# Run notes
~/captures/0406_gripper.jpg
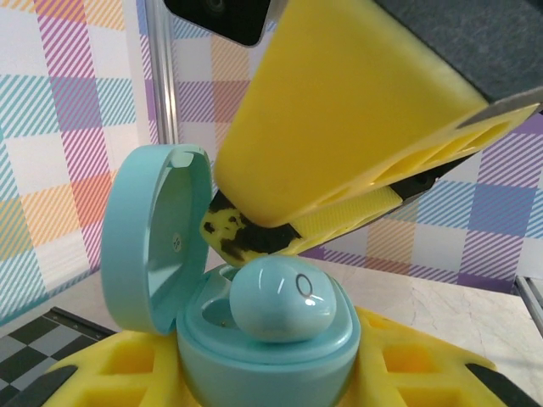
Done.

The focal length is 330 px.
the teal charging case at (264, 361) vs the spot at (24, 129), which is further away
the spot at (24, 129)
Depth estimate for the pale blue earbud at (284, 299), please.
6 cm
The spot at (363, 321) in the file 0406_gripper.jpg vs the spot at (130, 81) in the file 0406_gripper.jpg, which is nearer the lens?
the spot at (363, 321) in the file 0406_gripper.jpg
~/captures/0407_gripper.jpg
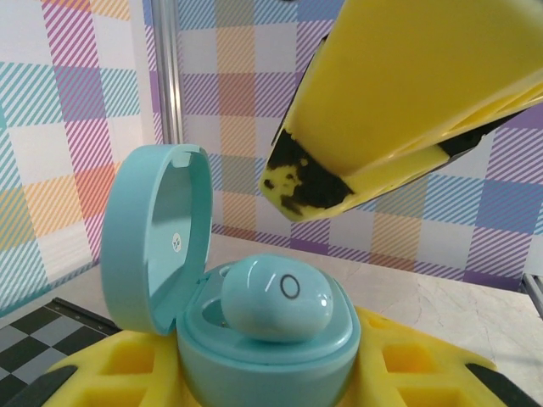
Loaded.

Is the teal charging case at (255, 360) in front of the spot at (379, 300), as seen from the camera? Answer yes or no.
yes
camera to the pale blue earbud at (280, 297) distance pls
7 cm
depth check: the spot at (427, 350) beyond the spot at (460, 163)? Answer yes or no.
no
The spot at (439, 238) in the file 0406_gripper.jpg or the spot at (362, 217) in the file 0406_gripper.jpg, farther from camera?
the spot at (439, 238) in the file 0406_gripper.jpg
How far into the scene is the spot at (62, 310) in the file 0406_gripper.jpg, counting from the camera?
44 cm
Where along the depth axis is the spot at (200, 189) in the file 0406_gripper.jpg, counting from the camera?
10 cm
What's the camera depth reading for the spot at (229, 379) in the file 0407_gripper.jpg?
7 cm
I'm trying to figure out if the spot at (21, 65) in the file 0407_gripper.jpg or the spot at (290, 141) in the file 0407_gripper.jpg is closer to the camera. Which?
the spot at (290, 141) in the file 0407_gripper.jpg
